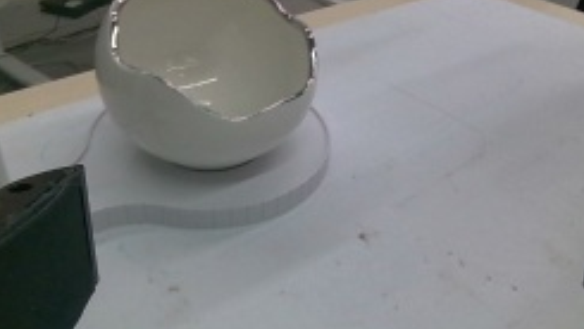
What distance is the bowl seen at [206, 77] from the camera at in millimeters?
The range from the camera to the bowl seen at [206, 77] is 365 mm.
delta depth the point at [79, 10] vs the point at [418, 261] in millimeters?
The point at [79, 10] is more remote from the camera than the point at [418, 261] by 1855 mm.
What's the 3D distance the base plate seen at [284, 187] to the bowl seen at [206, 77] in millimeters?
The vector from the base plate seen at [284, 187] to the bowl seen at [206, 77] has a length of 101 mm.
Which is at a greater distance from the camera, the point at [520, 56] or the base plate seen at [284, 187]?
In terms of distance to the camera, between the point at [520, 56] and the base plate seen at [284, 187] the larger belongs to the point at [520, 56].
